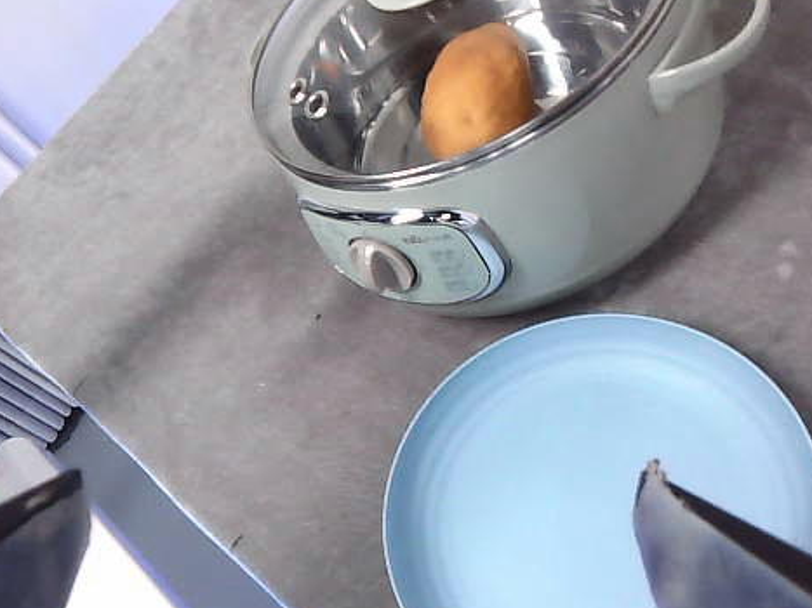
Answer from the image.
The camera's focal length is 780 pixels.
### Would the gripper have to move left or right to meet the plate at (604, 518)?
right

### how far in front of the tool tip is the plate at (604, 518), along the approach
20.3 centimetres

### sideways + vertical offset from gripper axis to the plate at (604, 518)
right 11.5 centimetres / down 14.3 centimetres

